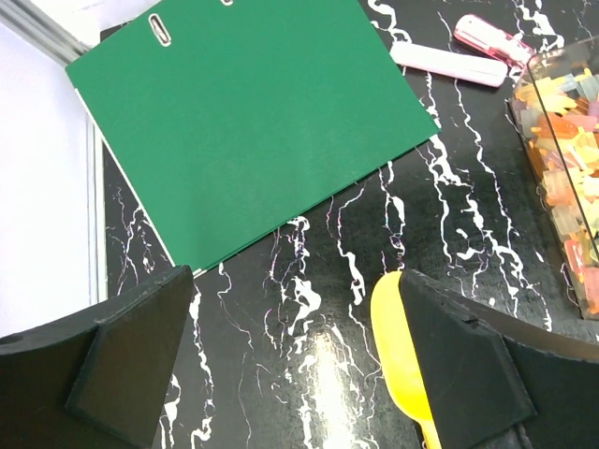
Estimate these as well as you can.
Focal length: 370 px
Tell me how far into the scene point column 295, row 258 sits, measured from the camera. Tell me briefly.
The camera sees point column 295, row 258 at a depth of 38.4 cm.
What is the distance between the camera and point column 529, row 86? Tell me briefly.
Relative to the camera, point column 529, row 86 sits at a depth of 33.2 cm.
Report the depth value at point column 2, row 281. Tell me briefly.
Point column 2, row 281 is at a depth of 36.2 cm.
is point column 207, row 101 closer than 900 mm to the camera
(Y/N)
Y
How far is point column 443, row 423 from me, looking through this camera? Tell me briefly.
Seen from the camera, point column 443, row 423 lies at a depth of 10.5 cm.
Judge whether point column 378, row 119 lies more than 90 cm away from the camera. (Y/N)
N
